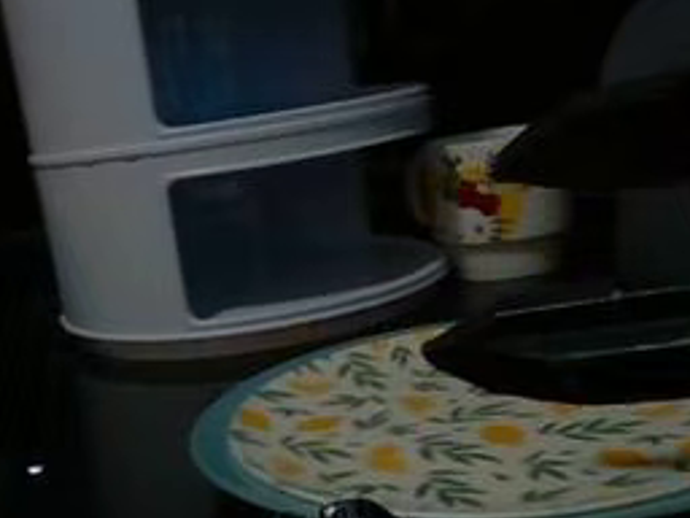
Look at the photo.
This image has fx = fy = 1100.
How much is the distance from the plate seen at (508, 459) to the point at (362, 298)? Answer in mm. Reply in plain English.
Best guess: 242 millimetres.

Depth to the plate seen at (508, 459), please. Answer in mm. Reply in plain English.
Its depth is about 352 millimetres.

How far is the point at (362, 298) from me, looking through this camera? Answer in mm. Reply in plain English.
About 585 millimetres from the camera.

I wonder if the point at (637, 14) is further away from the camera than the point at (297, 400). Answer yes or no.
Yes

